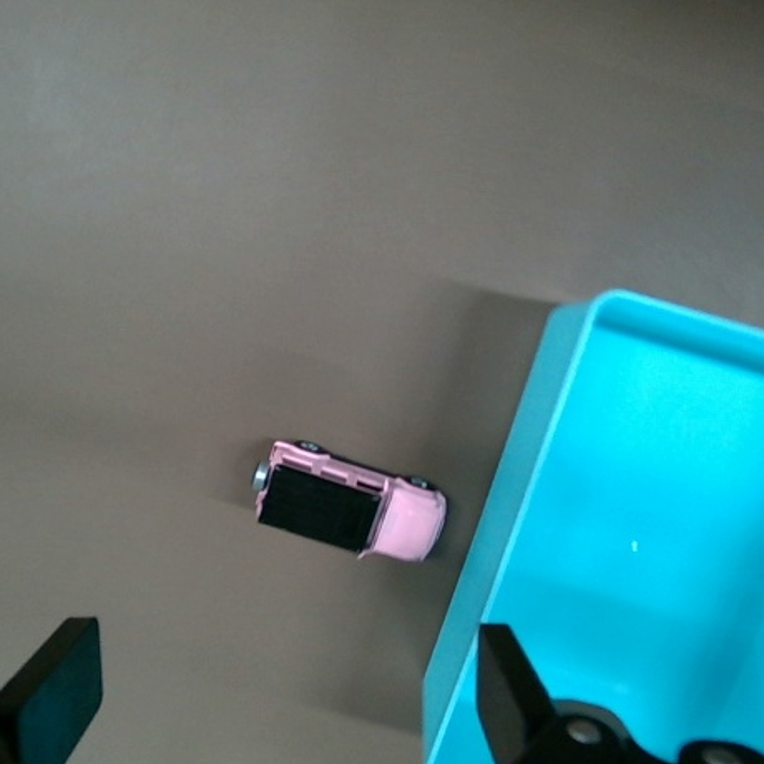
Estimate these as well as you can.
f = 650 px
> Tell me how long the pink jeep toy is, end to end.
129mm
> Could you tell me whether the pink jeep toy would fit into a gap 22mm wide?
no
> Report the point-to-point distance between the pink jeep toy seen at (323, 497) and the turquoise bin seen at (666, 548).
250mm
